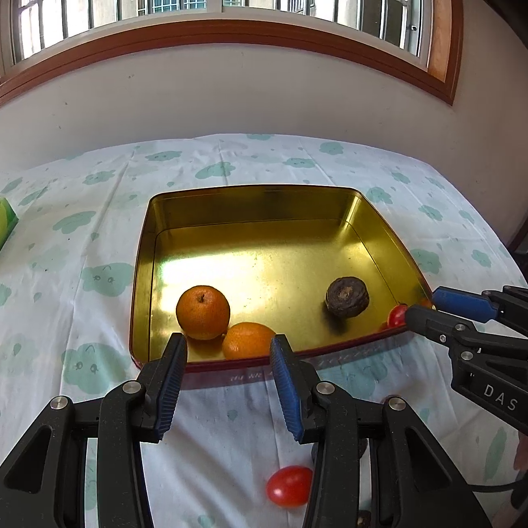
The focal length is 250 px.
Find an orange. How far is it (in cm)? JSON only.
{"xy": [202, 307], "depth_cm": 17.5}
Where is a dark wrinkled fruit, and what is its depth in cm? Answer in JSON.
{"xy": [346, 297], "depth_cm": 19.0}
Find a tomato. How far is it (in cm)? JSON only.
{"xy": [283, 484], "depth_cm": 10.5}
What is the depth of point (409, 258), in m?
0.187
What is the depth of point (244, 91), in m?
0.491
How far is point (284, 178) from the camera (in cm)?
35.9
